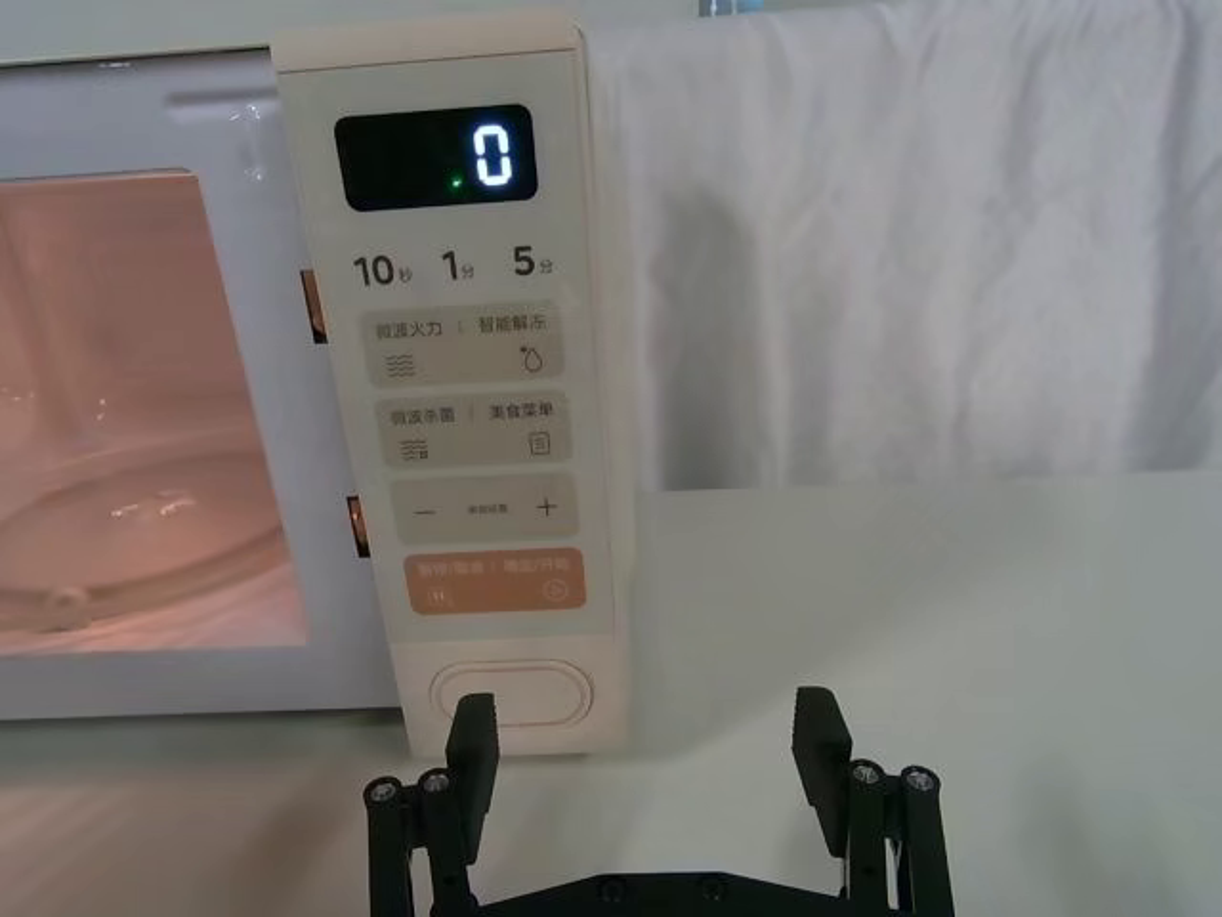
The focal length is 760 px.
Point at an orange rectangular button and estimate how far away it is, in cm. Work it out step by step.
Pixel: (541, 577)
Endpoints: (408, 584), (583, 577)
Span in pixels = √((583 - 408)² + (584 - 577)²) = 175 px
True span ≈ 5.9 cm
Distance = focal length · true span / span in pixels = 760 · 5.9 / 175 = 25.6 cm
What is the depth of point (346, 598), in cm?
27.2
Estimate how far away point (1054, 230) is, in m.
0.533
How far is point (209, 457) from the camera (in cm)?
48.1
